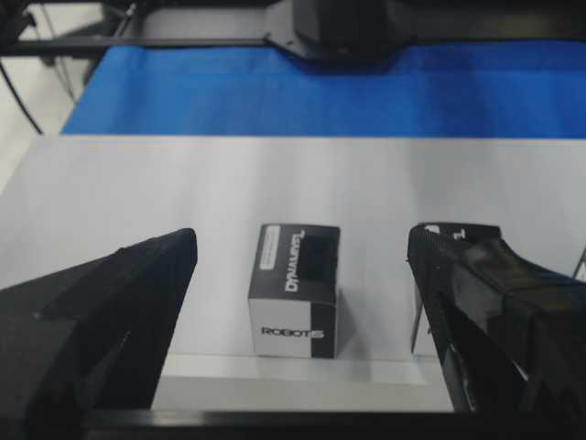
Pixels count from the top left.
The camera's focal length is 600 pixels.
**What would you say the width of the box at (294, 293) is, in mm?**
46 mm.

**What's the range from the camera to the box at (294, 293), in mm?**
317 mm.

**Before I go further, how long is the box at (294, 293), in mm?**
77 mm.

